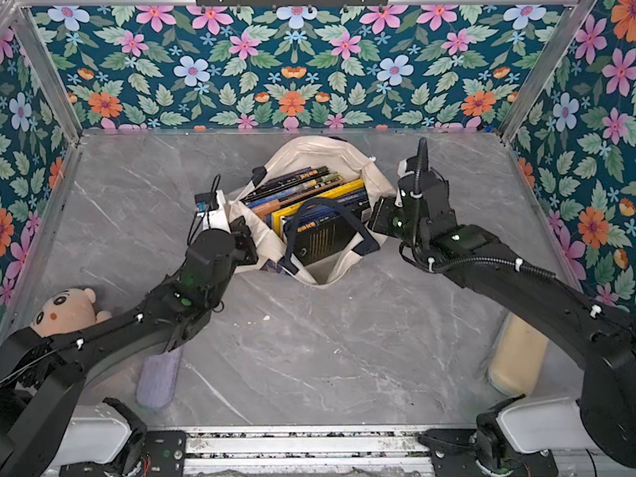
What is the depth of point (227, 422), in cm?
78.9
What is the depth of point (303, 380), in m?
0.831
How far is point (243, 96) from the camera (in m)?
1.180
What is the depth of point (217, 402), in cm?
81.0
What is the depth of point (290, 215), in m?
0.889
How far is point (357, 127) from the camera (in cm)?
125.2
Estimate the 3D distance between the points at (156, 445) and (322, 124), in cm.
84.3
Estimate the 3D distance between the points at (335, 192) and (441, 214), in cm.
28.9
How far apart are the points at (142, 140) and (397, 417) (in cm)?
87.3
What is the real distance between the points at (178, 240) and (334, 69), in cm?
55.4
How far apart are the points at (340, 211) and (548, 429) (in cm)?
45.2
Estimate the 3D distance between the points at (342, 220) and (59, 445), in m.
0.566
